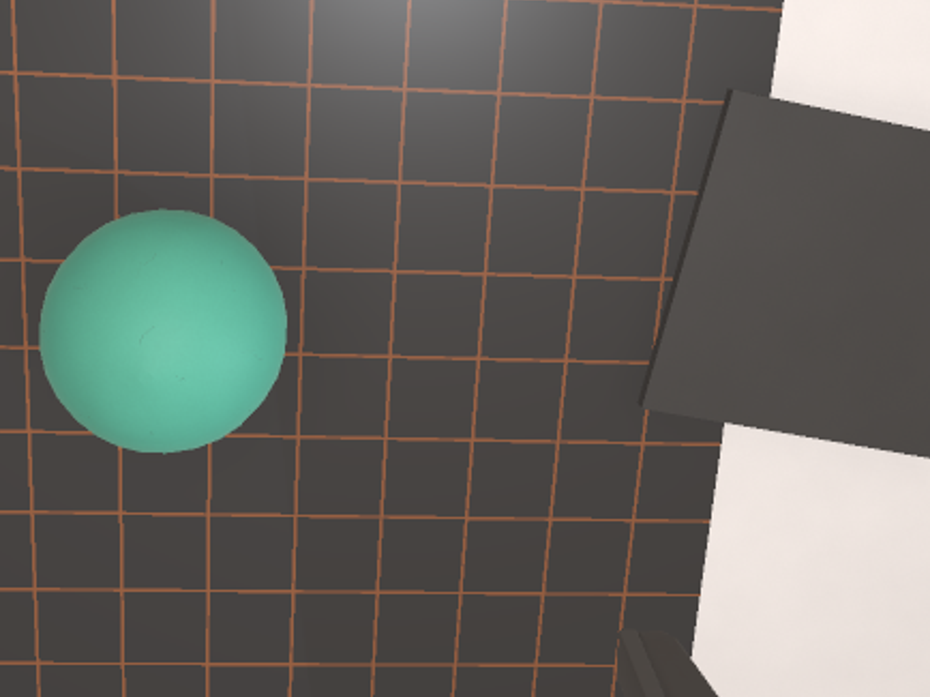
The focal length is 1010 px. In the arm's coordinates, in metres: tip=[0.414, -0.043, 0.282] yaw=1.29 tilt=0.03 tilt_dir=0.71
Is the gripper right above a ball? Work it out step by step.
Ball: pixel (163, 331)
Spot straight below the gripper: (306, 188)
Error right in the image ≈ -0.034 m
Error up in the image ≈ -0.019 m
Image right, in the arm's axes = (cos(yaw), sin(yaw)) = (cos(1.29), sin(1.29)) = (0.277, 0.961)
Image up, in the arm's axes = (-sin(yaw), cos(yaw)) = (-0.961, 0.277)
Move = error right · image right + error up · image up = -0.034 · (0.277, 0.961) + (-0.019) · (-0.961, 0.277) = (0.009, -0.038) m
Target = tip + move = (0.414, -0.043) + (0.009, -0.038) = (0.423, -0.081) m
Distance to move = √(0.009² + (-0.038)²) = 0.039 m
Lined up (within 0.02 m)? 0.039 ≥ 0.02, so no
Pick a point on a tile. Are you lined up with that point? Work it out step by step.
Tile: pixel (838, 275)
Spot straight below the gripper: (306, 188)
Error right in the image ≈ 0.161 m
Error up in the image ≈ -0.033 m
Image right, in the arm's axes = (cos(yaw), sin(yaw)) = (cos(1.29), sin(1.29)) = (0.277, 0.961)
Image up, in the arm's axes = (-sin(yaw), cos(yaw)) = (-0.961, 0.277)
Move = error right · image right + error up · image up = 0.161 · (0.277, 0.961) + (-0.033) · (-0.961, 0.277) = (0.076, 0.146) m
Target = tip + move = (0.414, -0.043) + (0.076, 0.146) = (0.490, 0.103) m
Distance to move = √(0.076² + 0.146²) = 0.165 m
Lined up (within 0.02 m)? 0.165 ≥ 0.02, so no
